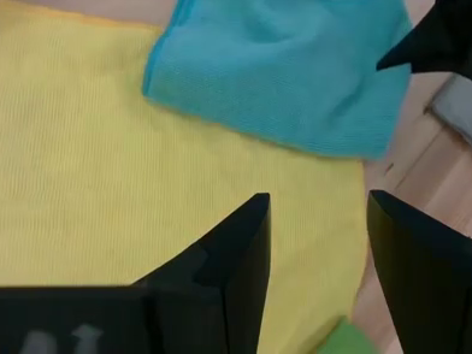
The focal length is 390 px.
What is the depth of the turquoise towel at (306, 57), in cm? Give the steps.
Physical size ≈ 20.1 cm
Edges: (170, 23), (408, 84)
Size in pixels = √((408 - 170)² + (84 - 23)²) = 246 px
Distance from the camera = focal length · physical size / size in pixels = 390 · 20.1 / 246 = 31.9 cm
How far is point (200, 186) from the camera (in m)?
0.29
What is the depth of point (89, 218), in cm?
25.8
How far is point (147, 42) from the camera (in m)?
0.30
